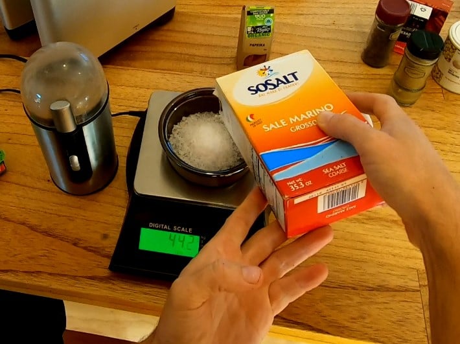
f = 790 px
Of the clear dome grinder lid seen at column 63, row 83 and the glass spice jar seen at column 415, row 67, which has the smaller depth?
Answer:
clear dome grinder lid
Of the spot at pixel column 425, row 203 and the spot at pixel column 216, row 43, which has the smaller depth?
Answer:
spot at pixel column 425, row 203
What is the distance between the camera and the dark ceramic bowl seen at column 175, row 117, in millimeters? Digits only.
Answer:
907
